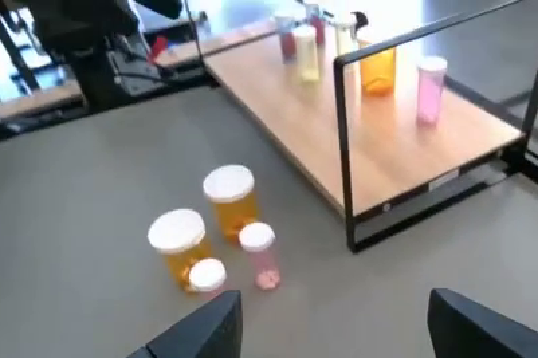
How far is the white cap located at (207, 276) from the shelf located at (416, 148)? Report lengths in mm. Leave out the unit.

234

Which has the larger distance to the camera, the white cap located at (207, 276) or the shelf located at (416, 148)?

shelf

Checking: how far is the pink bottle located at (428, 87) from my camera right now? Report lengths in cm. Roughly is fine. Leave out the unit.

42

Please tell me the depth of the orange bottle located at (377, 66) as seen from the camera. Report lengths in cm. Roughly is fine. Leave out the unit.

48

